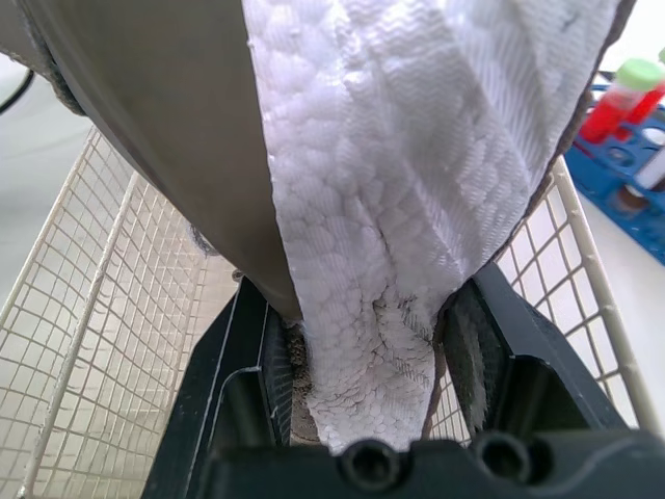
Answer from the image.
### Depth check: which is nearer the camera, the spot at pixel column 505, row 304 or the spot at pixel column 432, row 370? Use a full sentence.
Between the spot at pixel column 505, row 304 and the spot at pixel column 432, row 370, the one closer to the camera is the spot at pixel column 505, row 304.

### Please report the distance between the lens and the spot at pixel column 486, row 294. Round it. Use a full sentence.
The depth at the spot at pixel column 486, row 294 is 3 inches.

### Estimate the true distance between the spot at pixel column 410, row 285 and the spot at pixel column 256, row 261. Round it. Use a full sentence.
The estimated distance from the spot at pixel column 256, row 261 to the spot at pixel column 410, row 285 is 1 inch.

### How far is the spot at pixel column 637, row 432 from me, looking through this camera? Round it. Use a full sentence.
From where the picture was taken, the spot at pixel column 637, row 432 is about 2 inches away.

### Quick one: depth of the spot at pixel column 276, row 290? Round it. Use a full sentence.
Along the camera's viewing axis, the spot at pixel column 276, row 290 is 3 inches out.

